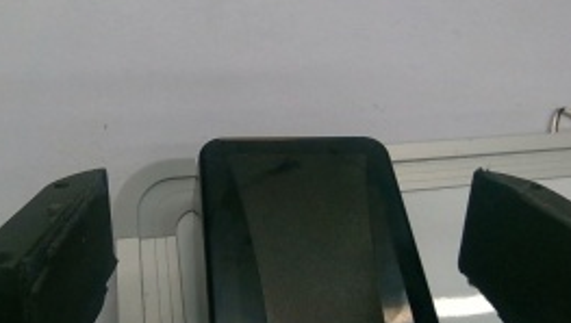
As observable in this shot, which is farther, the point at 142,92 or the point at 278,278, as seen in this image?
the point at 142,92

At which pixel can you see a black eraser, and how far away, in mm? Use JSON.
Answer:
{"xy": [322, 289], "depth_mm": 102}

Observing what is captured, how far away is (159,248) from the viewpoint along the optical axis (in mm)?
128

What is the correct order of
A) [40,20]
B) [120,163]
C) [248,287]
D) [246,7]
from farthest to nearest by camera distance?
1. [246,7]
2. [40,20]
3. [120,163]
4. [248,287]

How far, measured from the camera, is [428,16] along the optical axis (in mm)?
222

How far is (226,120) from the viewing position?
0.558 feet

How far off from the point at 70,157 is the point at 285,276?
90 millimetres

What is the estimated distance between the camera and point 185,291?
0.124 meters

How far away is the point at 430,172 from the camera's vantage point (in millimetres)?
161

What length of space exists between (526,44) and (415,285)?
0.159 metres

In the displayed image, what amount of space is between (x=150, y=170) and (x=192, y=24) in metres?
0.080

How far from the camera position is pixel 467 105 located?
19.5 cm

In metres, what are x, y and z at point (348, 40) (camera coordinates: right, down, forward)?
(0.026, -0.051, 0.204)

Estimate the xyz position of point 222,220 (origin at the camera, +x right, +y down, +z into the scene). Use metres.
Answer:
(-0.015, 0.014, 0.107)

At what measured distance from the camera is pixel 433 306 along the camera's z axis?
104mm

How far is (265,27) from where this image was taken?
20.1 cm

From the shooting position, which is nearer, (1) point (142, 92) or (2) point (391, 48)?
(1) point (142, 92)

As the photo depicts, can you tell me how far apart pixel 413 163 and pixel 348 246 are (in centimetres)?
6.3
